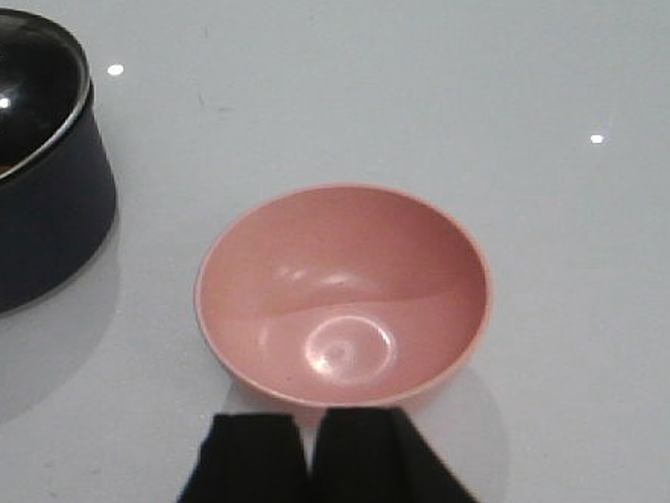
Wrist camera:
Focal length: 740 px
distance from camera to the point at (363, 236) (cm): 40.5
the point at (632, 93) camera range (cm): 54.1
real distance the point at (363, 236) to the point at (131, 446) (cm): 16.2
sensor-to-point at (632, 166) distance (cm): 48.8
